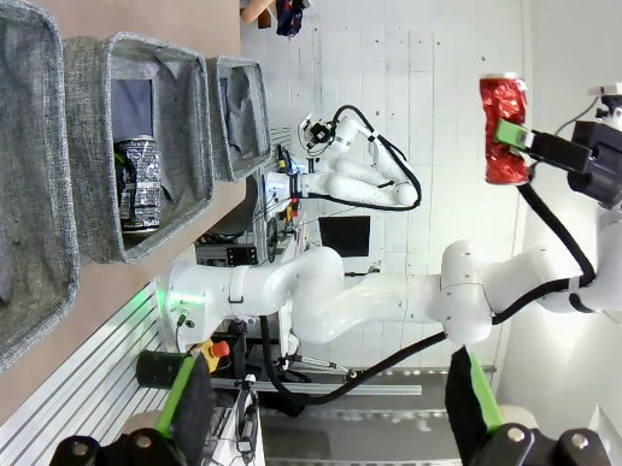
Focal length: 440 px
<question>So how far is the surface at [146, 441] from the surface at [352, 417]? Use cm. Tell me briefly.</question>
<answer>The segment joining the surface at [146, 441] and the surface at [352, 417] has a length of 363cm.</answer>
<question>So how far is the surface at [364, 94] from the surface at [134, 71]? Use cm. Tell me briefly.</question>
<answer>The segment joining the surface at [364, 94] and the surface at [134, 71] has a length of 322cm.</answer>
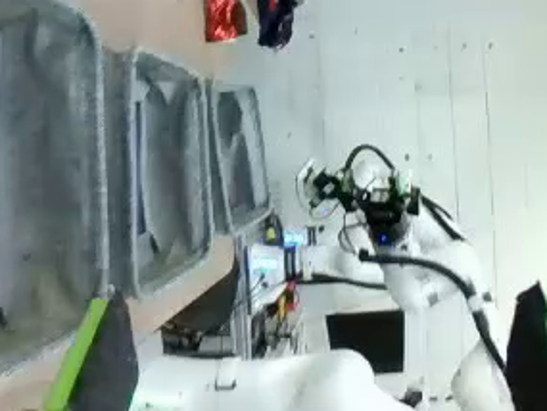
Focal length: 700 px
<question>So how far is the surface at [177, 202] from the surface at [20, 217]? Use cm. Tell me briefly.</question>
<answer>The segment joining the surface at [177, 202] and the surface at [20, 217] has a length of 35cm.</answer>
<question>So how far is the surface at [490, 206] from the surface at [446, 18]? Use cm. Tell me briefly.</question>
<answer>The segment joining the surface at [490, 206] and the surface at [446, 18] has a length of 110cm.</answer>
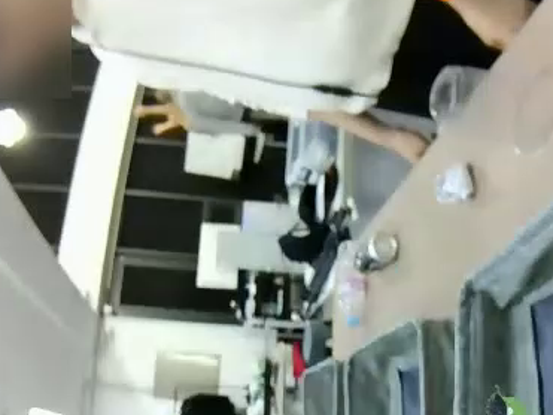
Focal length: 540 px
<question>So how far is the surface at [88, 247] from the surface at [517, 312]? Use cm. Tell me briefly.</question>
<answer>The segment joining the surface at [88, 247] and the surface at [517, 312] has a length of 548cm.</answer>
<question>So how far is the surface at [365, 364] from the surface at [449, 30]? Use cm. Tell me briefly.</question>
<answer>The segment joining the surface at [365, 364] and the surface at [449, 30] has a length of 54cm.</answer>
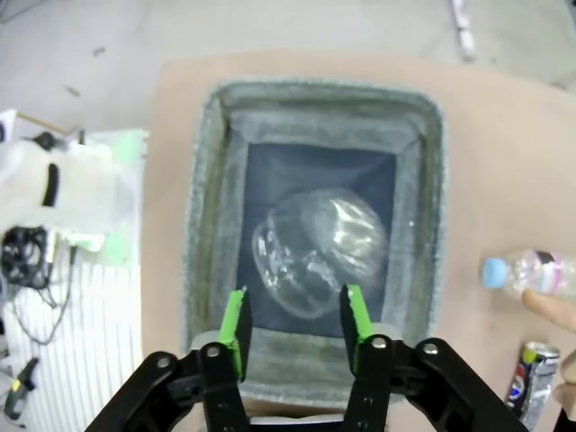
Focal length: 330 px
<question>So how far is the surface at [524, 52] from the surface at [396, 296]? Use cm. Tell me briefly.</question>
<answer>The segment joining the surface at [524, 52] and the surface at [396, 296] has a length of 161cm.</answer>
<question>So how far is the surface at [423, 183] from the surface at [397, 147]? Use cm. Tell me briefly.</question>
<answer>The segment joining the surface at [423, 183] and the surface at [397, 147] has a length of 5cm.</answer>
